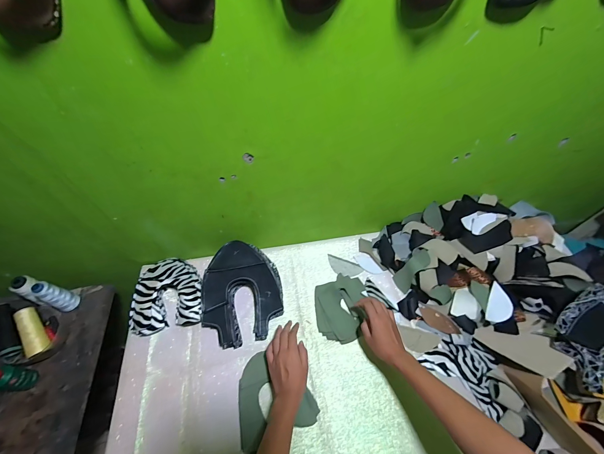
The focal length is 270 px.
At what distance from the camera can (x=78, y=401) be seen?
0.58 meters

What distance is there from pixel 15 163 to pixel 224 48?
17.13 inches

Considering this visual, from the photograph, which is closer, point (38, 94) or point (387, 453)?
point (38, 94)

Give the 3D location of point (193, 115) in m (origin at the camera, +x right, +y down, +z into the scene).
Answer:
(-0.178, -0.181, 0.432)

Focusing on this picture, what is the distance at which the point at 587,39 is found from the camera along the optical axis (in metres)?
0.42

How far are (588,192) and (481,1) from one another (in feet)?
2.93

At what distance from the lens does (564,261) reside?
0.65 metres

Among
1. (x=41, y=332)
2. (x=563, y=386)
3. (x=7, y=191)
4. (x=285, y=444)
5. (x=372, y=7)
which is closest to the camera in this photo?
(x=372, y=7)

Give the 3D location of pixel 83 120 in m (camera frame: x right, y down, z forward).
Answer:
(-0.337, -0.165, 0.409)

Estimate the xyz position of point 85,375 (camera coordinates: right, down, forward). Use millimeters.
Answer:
(-499, 341, 611)

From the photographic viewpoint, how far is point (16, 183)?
0.49m

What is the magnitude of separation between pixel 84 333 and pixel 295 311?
21.38 inches

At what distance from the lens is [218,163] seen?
20.24 inches

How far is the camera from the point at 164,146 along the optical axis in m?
0.47

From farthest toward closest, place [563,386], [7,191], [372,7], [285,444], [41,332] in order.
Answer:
[41,332] > [563,386] > [7,191] > [285,444] > [372,7]

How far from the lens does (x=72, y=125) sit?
16.29 inches

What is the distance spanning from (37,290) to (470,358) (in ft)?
3.32

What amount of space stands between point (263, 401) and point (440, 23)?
2.446ft

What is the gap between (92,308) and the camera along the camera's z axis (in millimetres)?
716

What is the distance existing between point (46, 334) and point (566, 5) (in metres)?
1.17

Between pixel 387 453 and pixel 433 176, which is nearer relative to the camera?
pixel 387 453

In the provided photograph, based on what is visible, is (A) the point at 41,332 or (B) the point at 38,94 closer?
(B) the point at 38,94

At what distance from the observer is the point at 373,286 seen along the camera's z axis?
71.1cm
